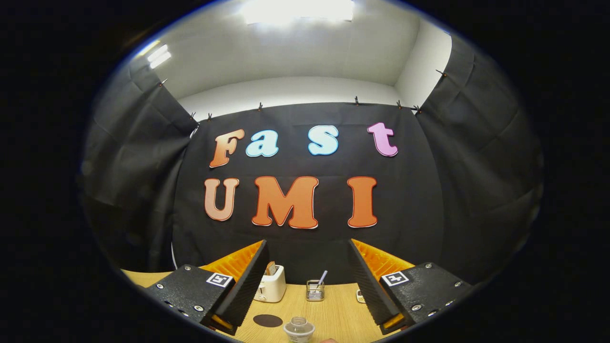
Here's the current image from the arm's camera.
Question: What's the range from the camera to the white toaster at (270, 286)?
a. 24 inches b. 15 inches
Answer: b.

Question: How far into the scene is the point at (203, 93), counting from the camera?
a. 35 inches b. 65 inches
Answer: b.

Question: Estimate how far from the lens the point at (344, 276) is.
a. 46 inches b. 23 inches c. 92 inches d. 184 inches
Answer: b.

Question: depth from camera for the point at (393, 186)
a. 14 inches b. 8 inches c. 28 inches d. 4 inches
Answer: c.

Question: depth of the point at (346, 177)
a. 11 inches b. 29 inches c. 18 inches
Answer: b.

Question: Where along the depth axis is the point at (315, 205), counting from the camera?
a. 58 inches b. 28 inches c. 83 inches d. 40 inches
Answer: b.

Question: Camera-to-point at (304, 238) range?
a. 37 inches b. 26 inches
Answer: b.

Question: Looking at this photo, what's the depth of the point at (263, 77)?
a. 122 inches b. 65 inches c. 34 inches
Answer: b.

